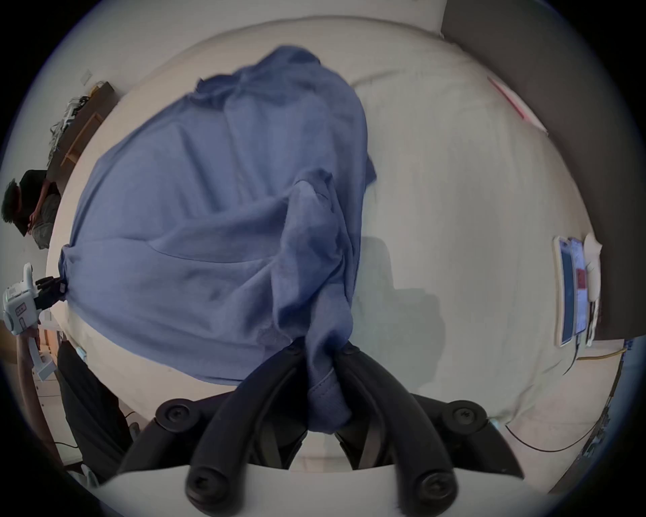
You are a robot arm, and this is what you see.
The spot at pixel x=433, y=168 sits 153 mm from the camera.
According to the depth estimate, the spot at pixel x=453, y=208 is 144 mm from the camera.
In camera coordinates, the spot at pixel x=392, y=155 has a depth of 159 mm.
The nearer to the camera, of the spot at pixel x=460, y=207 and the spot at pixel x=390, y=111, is the spot at pixel x=460, y=207.
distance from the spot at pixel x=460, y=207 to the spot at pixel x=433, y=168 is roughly 46 mm
